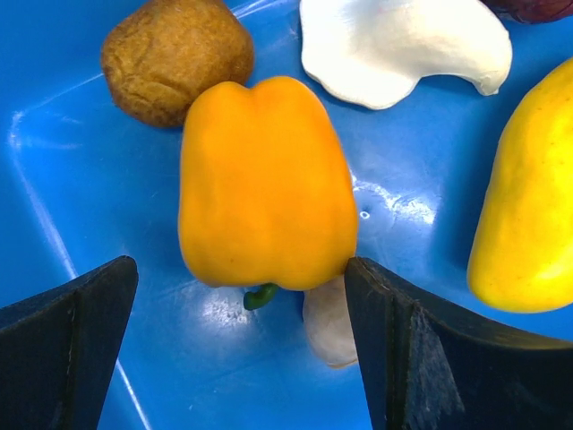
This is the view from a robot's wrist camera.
- For this image, determine the depth of the surface at 40,362.
- 7.9 cm.
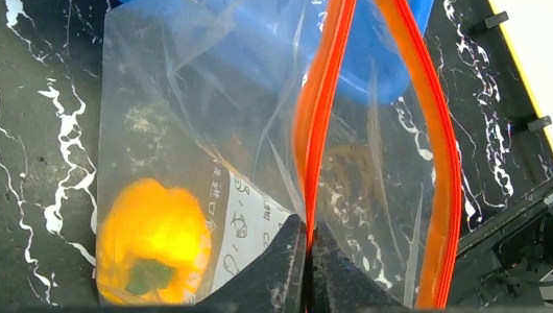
- For this image, determine the depth of the surface at 20,111.
- 34.2 cm.
